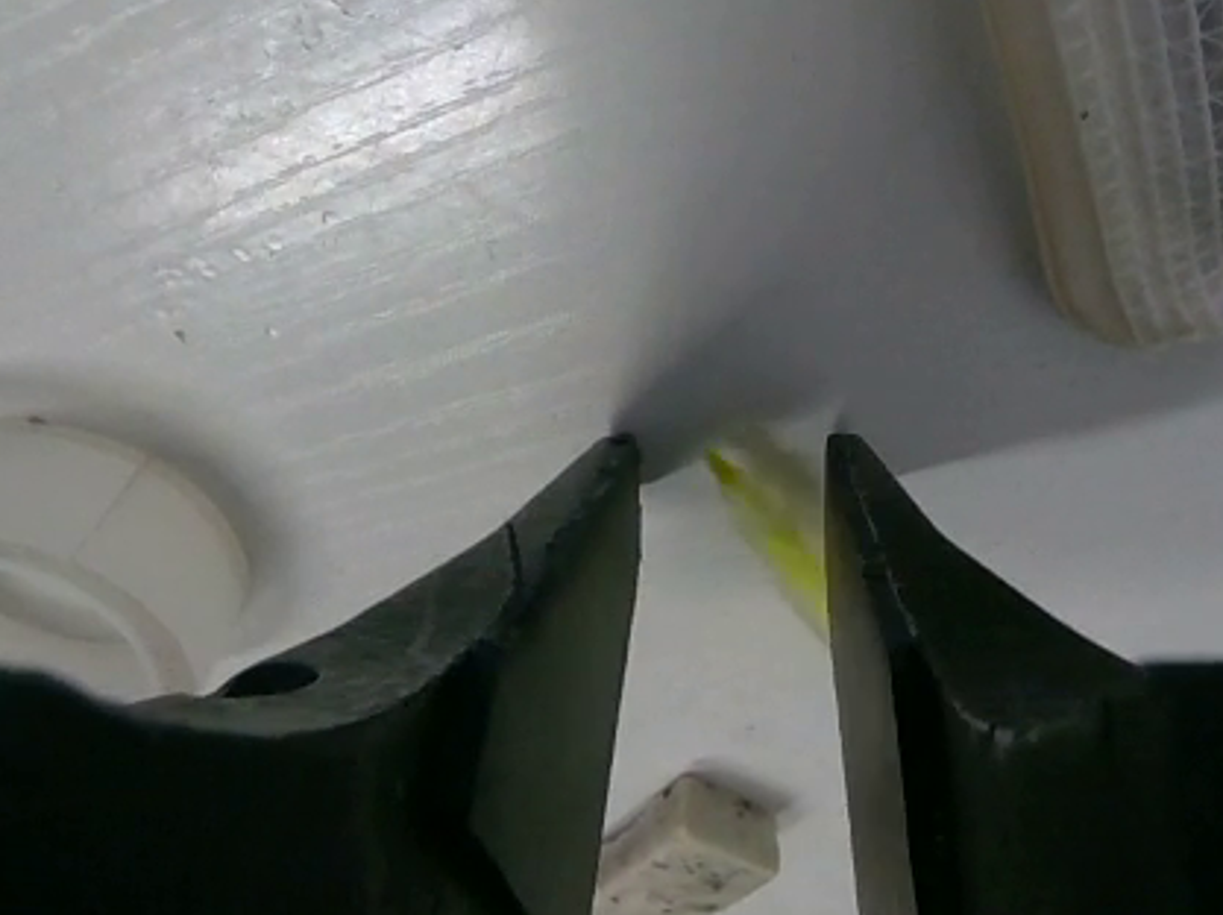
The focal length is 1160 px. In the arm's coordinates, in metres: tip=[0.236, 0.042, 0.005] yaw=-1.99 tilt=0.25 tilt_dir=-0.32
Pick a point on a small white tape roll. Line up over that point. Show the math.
Small white tape roll: pixel (36, 546)
Going straight down, the gripper lands at: (727, 456)
Gap right in the image ≈ -0.081 m
Gap up in the image ≈ 0.002 m
Image right, in the arm's axes = (cos(yaw), sin(yaw)) = (cos(-1.99), sin(-1.99)) = (-0.407, -0.913)
Image up, in the arm's axes = (-sin(yaw), cos(yaw)) = (0.913, -0.407)
Move = gap right × image right + gap up × image up = -0.081 × (-0.407, -0.913) + 0.002 × (0.913, -0.407) = (0.035, 0.073) m
New position = tip + move = (0.236, 0.042) + (0.035, 0.073) = (0.271, 0.115) m
Length of the move = √(0.035² + 0.073²) = 0.081 m
Lined up already (within 0.02 m)? 0.081 ≥ 0.02, so no
